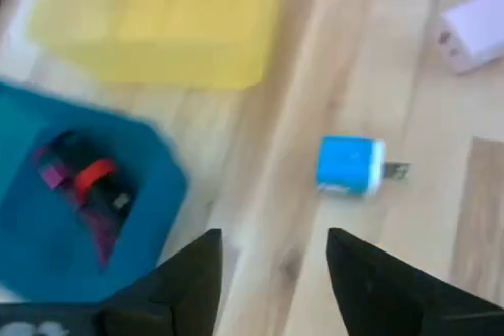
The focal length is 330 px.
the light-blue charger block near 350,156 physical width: 1.6 in
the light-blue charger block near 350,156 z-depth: 8.0 in
